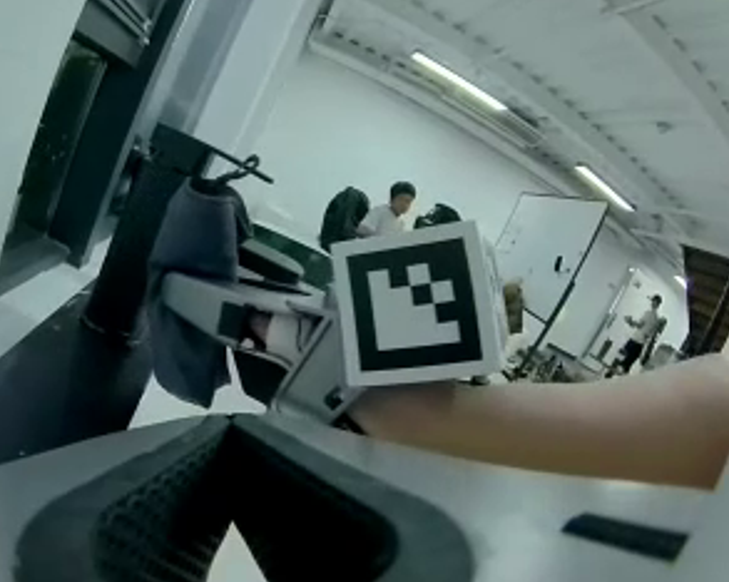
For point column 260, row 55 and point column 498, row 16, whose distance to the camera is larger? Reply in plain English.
Point column 498, row 16, I'd say.
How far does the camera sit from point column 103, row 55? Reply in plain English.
63 centimeters from the camera.
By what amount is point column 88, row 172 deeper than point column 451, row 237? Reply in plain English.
Depth difference is 62 centimeters.
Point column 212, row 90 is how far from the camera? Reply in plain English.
Maybe 152 centimeters.
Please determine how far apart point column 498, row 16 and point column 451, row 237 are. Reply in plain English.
Close to 382 centimeters.
